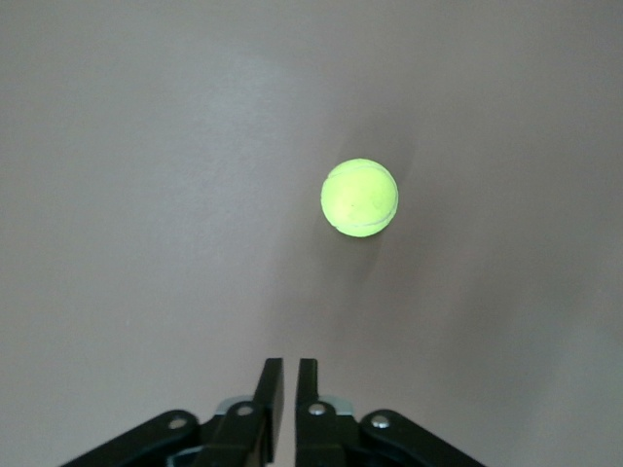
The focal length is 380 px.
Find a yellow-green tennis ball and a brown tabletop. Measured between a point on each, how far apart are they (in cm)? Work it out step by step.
Yellow-green tennis ball: at (359, 197), depth ≈ 30.0 cm
Brown tabletop: at (128, 195), depth ≈ 33.8 cm
Difference across the image ≈ 20.4 cm
Depth difference = 33.8 − 30.0 = 3.8 cm
Total distance = √(difference across the image² + depth difference²) = √(20.4² + 3.8²) = 20.8 cm
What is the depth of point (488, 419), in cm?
39.0
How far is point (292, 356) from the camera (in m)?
0.367
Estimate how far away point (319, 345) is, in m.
0.368
